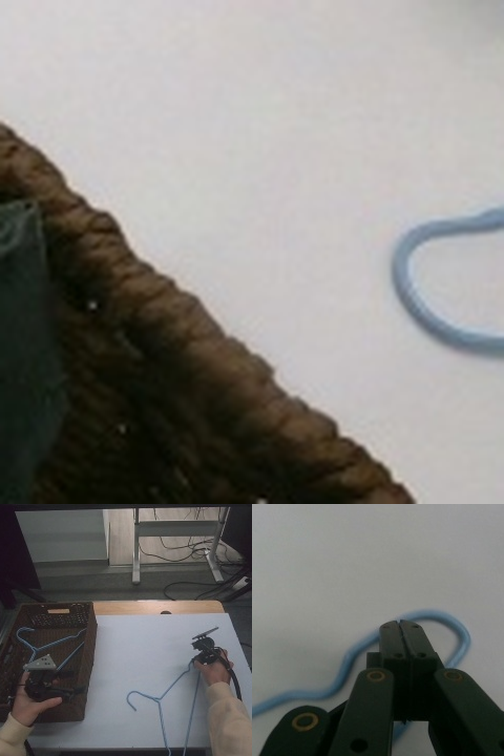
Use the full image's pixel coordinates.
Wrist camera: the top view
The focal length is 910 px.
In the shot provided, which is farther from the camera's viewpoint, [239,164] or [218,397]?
[239,164]

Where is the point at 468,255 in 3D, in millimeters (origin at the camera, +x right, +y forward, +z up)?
(72, 298, -2)

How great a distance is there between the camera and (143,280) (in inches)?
4.48

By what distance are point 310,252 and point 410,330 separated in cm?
4.0

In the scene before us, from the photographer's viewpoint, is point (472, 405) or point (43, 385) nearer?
point (43, 385)

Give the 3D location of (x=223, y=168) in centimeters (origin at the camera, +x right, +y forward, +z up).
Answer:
(-0.9, 29.4, 2.6)

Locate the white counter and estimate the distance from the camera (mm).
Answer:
[160, 81], 311 mm

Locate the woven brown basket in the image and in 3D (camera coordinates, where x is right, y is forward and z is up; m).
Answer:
(264,493), at (0.002, 0.112, -0.031)

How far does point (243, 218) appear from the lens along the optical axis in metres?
0.28

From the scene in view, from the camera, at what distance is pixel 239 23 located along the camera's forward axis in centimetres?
33.9

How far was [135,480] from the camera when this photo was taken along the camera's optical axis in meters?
0.14

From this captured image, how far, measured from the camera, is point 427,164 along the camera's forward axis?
1.050 feet

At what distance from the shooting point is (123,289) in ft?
0.37

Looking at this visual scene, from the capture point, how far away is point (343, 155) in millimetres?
312

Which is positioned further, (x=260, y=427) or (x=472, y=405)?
(x=472, y=405)

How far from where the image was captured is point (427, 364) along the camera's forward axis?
0.27 metres

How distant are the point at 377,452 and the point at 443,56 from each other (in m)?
0.18

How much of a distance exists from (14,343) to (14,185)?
0.098 feet
